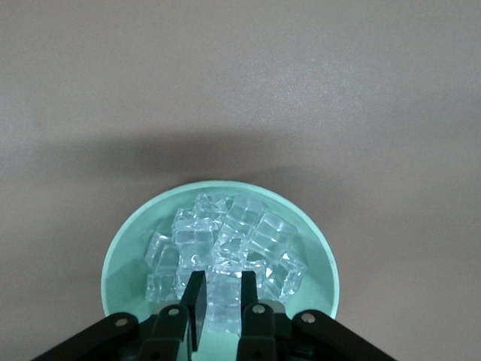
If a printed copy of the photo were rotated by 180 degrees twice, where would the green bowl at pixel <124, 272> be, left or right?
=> left
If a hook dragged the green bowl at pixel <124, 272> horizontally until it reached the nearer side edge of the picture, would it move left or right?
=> left
